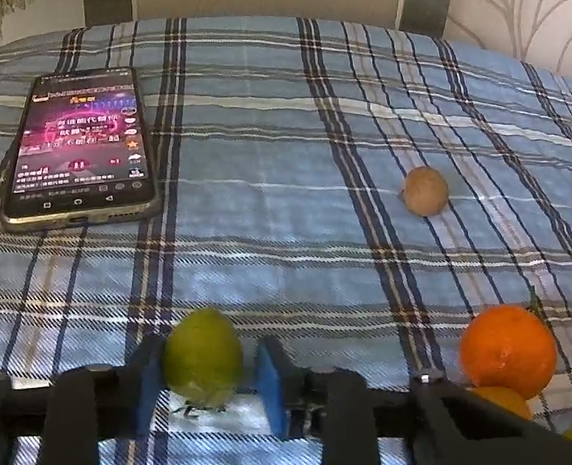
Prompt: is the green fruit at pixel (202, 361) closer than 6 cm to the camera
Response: No

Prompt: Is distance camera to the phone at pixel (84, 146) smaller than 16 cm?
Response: No

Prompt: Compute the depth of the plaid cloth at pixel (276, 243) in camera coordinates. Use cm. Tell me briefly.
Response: The camera is separated from the plaid cloth at pixel (276, 243) by 21.6 cm.

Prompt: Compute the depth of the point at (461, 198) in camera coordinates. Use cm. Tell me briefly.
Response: The point at (461, 198) appears at a camera distance of 26.4 cm.

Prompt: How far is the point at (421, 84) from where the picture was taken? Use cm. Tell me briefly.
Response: The point at (421, 84) is at a depth of 36.5 cm.

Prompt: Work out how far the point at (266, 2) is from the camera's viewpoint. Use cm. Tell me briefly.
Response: The estimated depth of the point at (266, 2) from the camera is 46.0 cm.

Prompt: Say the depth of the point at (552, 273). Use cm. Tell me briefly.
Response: From the viewpoint of this photo, the point at (552, 273) is 22.6 cm away.

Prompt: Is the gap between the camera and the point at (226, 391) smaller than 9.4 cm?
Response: No

